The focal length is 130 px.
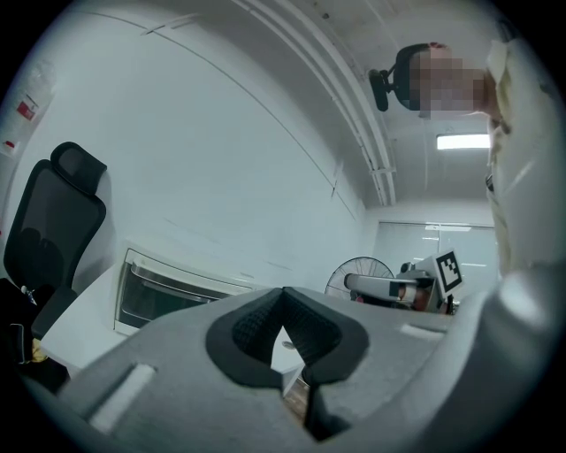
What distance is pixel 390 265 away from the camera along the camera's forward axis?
1.798 m

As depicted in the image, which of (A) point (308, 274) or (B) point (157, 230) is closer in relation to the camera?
(B) point (157, 230)

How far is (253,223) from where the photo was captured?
2.999 feet

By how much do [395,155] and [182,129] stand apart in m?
3.323

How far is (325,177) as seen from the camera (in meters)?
1.469

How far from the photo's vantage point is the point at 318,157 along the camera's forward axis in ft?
4.552

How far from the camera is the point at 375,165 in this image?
1604 millimetres

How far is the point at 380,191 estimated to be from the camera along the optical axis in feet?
6.578

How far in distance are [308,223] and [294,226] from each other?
0.181 metres

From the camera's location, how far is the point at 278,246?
3.486 feet

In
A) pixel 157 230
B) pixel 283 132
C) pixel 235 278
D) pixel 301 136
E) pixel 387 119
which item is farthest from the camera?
pixel 387 119

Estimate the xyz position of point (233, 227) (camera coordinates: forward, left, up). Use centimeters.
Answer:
(82.4, 31.0, -3.4)

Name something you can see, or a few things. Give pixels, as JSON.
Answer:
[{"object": "toaster oven", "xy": [168, 297]}]

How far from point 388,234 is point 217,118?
282.9 cm

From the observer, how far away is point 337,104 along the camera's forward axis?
108.0cm

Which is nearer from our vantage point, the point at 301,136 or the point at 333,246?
the point at 301,136

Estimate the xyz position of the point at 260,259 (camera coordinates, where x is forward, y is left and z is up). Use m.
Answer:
(0.961, 0.163, -0.276)

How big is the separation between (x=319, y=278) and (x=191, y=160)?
161.8 cm
